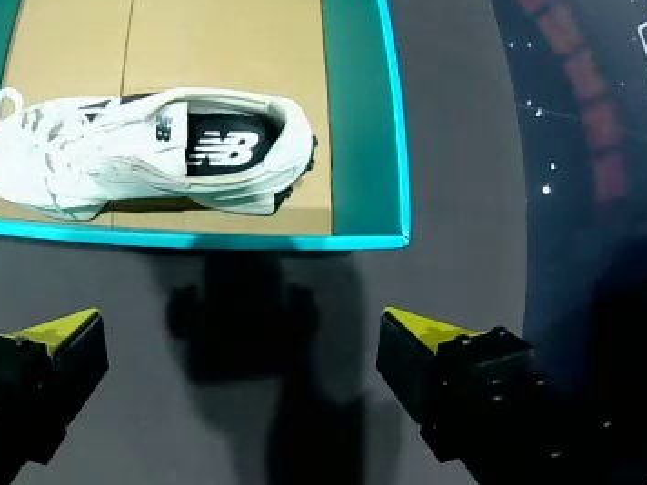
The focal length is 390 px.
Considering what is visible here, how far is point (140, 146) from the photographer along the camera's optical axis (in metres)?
0.230

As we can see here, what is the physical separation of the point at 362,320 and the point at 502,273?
200 mm

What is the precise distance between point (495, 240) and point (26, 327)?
20.96 inches

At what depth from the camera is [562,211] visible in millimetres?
497

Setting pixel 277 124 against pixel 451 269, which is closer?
pixel 277 124

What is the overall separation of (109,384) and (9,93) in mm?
317

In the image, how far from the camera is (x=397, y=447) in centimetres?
41.3

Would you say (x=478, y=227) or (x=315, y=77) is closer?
(x=315, y=77)

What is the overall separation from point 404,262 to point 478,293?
117 mm

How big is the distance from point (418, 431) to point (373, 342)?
0.145 metres

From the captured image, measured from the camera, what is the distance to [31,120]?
0.773 feet

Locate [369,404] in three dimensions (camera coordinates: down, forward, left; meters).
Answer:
(0.178, 0.400, -0.058)

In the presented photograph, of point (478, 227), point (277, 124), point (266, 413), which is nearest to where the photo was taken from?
point (277, 124)

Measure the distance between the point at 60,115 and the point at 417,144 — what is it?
358mm

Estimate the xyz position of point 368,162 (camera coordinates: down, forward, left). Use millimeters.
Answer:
(-61, 295, -36)

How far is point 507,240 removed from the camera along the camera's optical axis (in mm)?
458

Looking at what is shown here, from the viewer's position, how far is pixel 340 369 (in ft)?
1.274

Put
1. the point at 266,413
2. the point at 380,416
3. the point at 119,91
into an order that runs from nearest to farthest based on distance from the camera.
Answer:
the point at 119,91 < the point at 266,413 < the point at 380,416

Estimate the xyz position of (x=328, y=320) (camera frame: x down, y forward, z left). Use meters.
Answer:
(0.078, 0.383, -0.006)

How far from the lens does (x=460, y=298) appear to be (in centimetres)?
43.3

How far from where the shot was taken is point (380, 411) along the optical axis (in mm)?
404

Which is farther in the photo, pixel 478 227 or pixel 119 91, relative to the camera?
pixel 478 227

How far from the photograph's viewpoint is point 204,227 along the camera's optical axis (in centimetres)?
34.6
